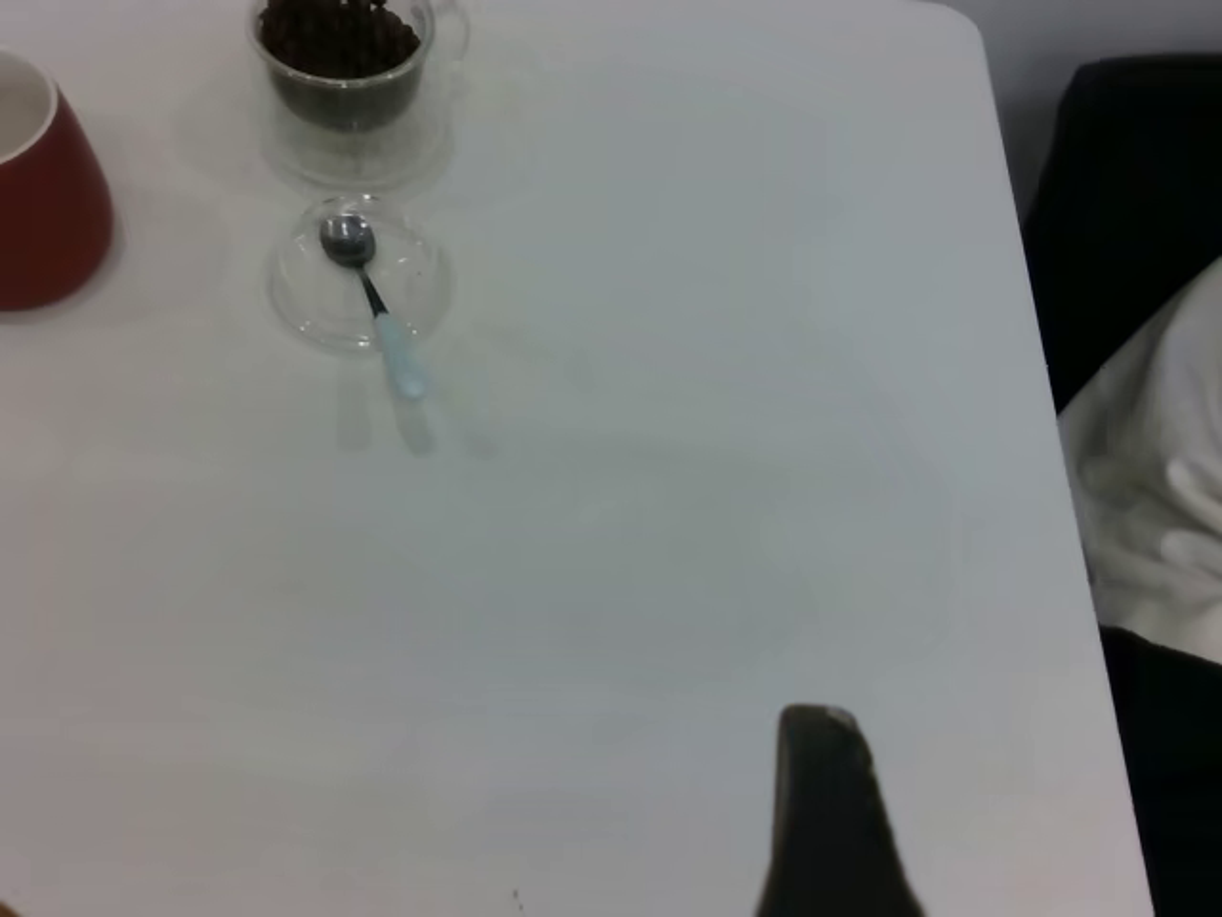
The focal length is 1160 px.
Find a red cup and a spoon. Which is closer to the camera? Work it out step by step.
Red cup: at (58, 224), depth ≈ 51.0 cm
Spoon: at (346, 234), depth ≈ 58.1 cm
Depths: 51.0 < 58.1
Closer: red cup
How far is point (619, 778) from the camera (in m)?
0.466
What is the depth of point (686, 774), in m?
0.470
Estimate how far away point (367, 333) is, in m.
0.565
